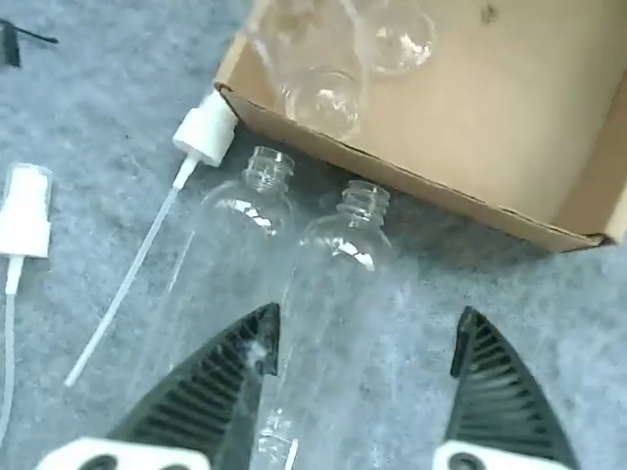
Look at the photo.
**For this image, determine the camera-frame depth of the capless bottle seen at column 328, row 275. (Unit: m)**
Around 0.192 m

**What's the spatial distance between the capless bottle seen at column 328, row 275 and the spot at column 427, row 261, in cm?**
Around 4.3 cm

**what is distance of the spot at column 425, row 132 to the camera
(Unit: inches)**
Around 7.8 in

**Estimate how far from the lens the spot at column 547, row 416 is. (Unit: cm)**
Around 7.8 cm

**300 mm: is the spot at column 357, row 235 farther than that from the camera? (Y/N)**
N

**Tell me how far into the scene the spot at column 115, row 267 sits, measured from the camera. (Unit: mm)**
Around 206 mm

